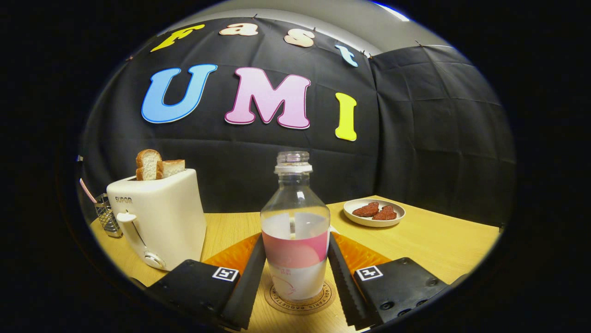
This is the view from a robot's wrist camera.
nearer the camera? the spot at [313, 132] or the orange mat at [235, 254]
It looks like the orange mat at [235, 254] is nearer.
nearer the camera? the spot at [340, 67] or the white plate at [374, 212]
It looks like the white plate at [374, 212] is nearer.
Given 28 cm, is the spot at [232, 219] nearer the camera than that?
No.
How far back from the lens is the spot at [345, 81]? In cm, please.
71.6 cm.
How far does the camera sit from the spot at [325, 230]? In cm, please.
About 11.1 cm from the camera.
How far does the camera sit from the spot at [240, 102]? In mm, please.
The depth is 450 mm.
